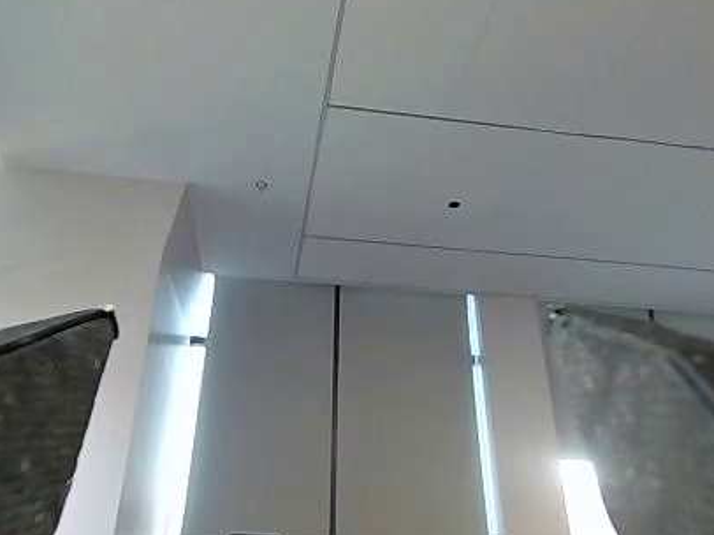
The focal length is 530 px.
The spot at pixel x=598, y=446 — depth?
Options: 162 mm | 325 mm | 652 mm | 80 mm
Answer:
80 mm
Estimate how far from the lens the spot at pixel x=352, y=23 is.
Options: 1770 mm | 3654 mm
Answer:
1770 mm
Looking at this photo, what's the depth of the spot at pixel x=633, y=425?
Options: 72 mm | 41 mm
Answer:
72 mm
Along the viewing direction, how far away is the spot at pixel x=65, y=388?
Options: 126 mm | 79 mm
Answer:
79 mm
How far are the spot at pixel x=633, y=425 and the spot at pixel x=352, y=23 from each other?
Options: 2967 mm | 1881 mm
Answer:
1881 mm
